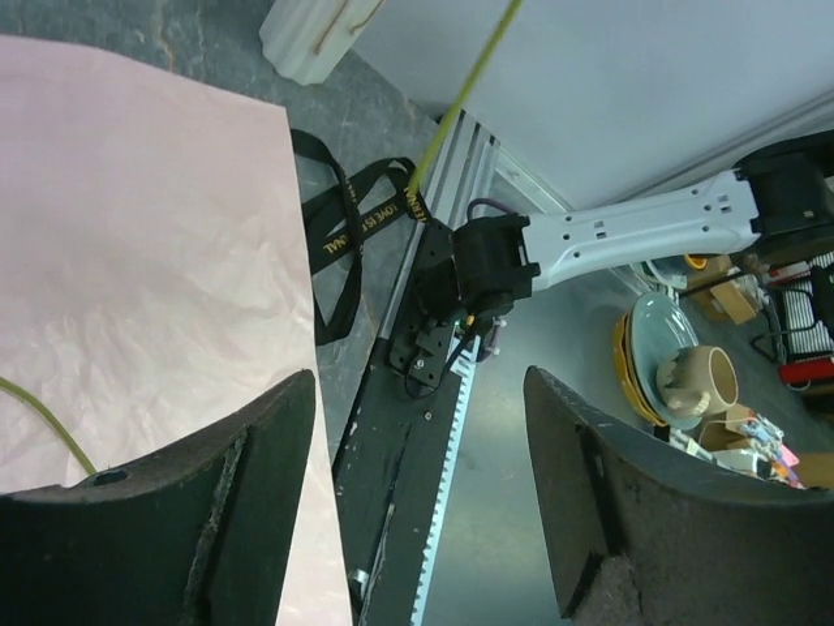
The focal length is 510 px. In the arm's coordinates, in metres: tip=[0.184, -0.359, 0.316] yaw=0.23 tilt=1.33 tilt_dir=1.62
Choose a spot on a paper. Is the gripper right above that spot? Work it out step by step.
Paper: pixel (158, 296)
Where the gripper would land: (180, 467)
Gap right in the picture: about -0.040 m
Gap up in the picture: about 0.123 m
Picture right, in the arm's axes = (cos(yaw), sin(yaw)) = (cos(0.23), sin(0.23)) = (0.974, 0.228)
Picture up, in the arm's axes = (-sin(yaw), cos(yaw)) = (-0.228, 0.974)
Move = gap right * picture right + gap up * picture up = -0.040 * (0.974, 0.228) + 0.123 * (-0.228, 0.974) = (-0.067, 0.111) m
New position = tip + move = (0.184, -0.359) + (-0.067, 0.111) = (0.117, -0.248) m
Length of the move = sqrt((-0.067)^2 + 0.111^2) = 0.130 m
Lined up (within 0.02 m)? 0.130 >= 0.02, so no
